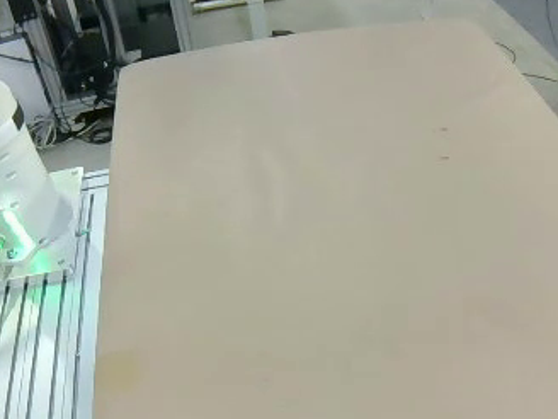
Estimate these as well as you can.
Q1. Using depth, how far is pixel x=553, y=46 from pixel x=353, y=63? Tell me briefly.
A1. As the crow flies, pixel x=553, y=46 to pixel x=353, y=63 is 2.251 m.

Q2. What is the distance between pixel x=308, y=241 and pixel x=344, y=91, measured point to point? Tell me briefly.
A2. The Euclidean distance from pixel x=308, y=241 to pixel x=344, y=91 measures 0.298 m.

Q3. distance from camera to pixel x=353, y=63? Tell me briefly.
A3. Looking through the camera, pixel x=353, y=63 is about 0.913 m away.

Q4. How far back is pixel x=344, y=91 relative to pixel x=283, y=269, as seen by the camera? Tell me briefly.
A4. From the camera, pixel x=344, y=91 is more distant than pixel x=283, y=269 by 0.237 m.

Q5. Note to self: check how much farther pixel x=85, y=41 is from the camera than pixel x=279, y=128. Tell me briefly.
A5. Measured from the camera, pixel x=85, y=41 sits behind pixel x=279, y=128 by 1.830 m.

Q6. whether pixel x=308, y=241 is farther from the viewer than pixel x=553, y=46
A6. No

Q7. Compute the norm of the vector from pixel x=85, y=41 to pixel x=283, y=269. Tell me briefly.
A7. Straight-line distance, pixel x=85, y=41 to pixel x=283, y=269: 2.349 m.

